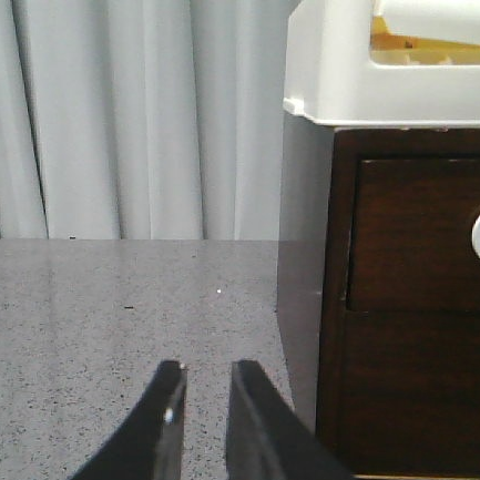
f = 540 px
- hand lateral shift for the white tray at (385, 90): Right: 3.3 inches.
- up-down alignment to the white tray at (385, 90), tool frame: Up: 1.9 inches.
